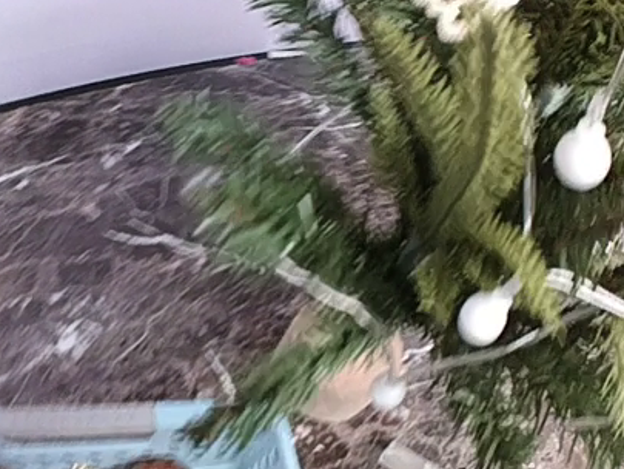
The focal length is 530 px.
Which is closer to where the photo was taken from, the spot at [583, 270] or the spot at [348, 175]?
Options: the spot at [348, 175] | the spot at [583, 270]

the spot at [583, 270]

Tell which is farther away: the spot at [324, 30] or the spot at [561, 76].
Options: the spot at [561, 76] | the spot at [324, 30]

the spot at [324, 30]

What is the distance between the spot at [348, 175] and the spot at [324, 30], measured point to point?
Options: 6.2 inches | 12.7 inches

12.7 inches

